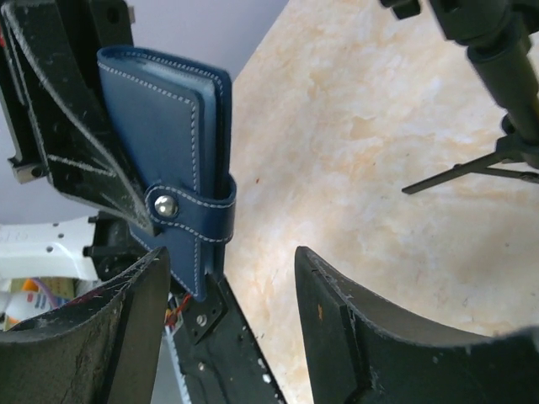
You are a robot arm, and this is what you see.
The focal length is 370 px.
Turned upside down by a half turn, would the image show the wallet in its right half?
Yes.

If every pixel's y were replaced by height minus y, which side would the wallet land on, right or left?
Left.

